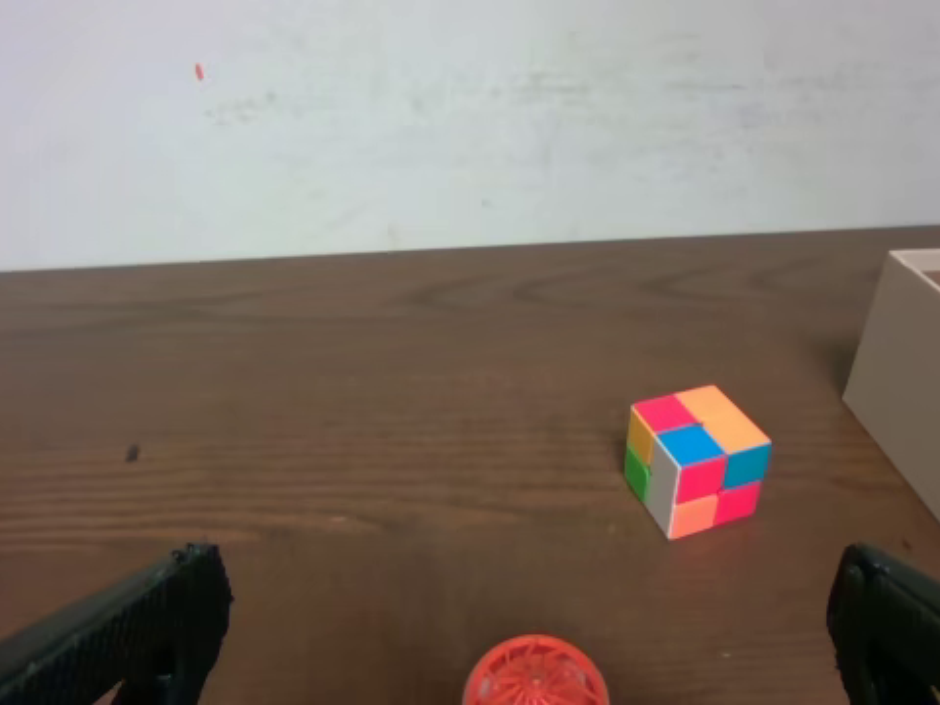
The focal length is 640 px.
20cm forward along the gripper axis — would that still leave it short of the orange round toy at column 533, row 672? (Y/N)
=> N
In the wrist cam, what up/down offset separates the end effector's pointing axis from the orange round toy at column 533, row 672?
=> 13.2cm down
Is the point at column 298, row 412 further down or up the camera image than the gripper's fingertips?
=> up
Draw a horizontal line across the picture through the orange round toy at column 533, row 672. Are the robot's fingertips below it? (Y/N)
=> N
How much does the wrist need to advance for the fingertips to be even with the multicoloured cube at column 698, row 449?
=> 17.2cm
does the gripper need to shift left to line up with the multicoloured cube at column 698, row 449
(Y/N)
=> N
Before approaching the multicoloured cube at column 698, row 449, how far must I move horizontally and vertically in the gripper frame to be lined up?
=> 8.3cm right / 9.5cm down
